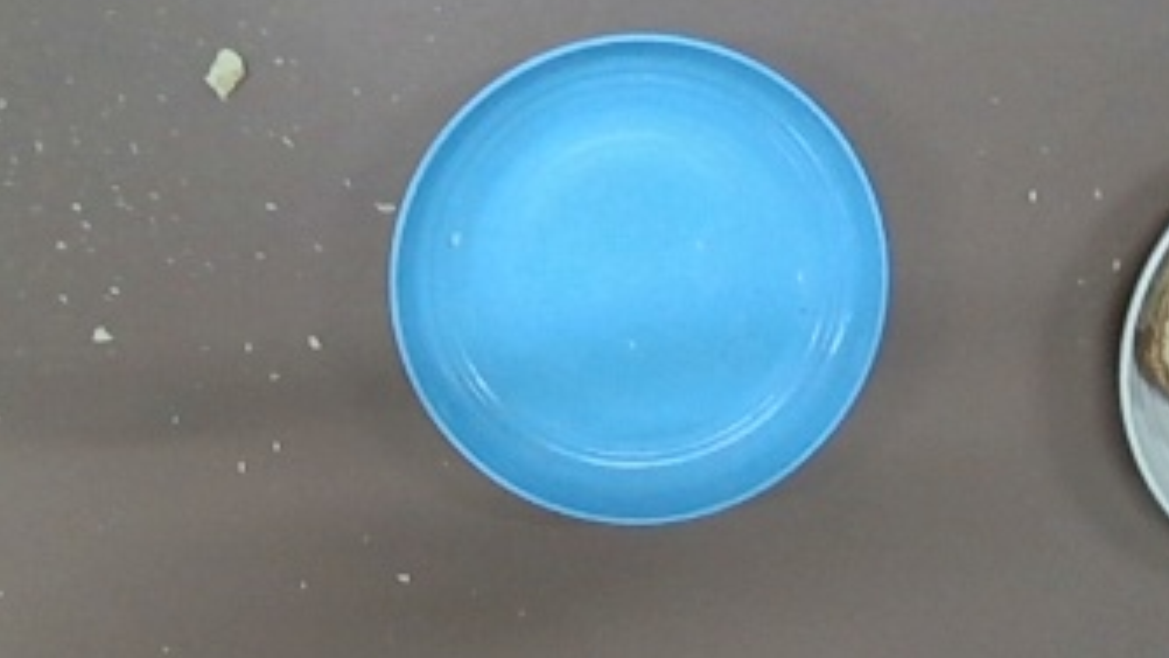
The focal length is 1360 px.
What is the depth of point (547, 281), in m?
0.557
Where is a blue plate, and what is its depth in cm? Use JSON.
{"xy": [642, 243], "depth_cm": 55.5}
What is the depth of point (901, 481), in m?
0.579
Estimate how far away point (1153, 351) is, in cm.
54.8
